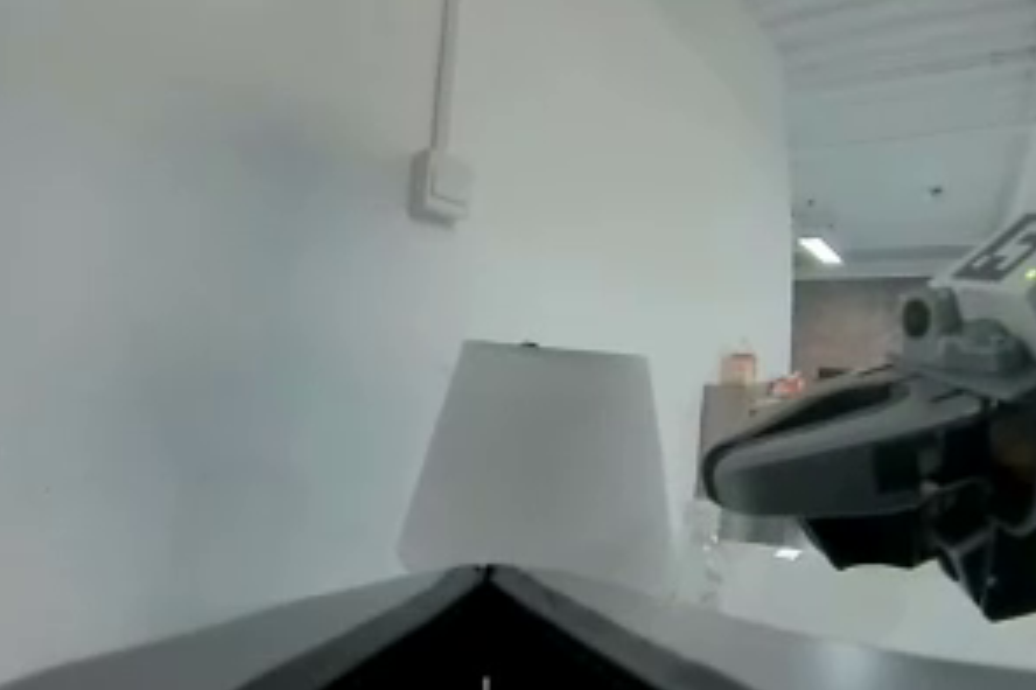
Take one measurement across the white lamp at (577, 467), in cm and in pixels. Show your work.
Physical span ≈ 16.6 cm
Opposite edges: (430, 453), (663, 476)
Span in the image = sqrt((663 - 430)^2 + (476 - 453)^2) = 234 px
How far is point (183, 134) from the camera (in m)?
0.545
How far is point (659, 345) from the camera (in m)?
1.260
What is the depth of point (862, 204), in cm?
395.7
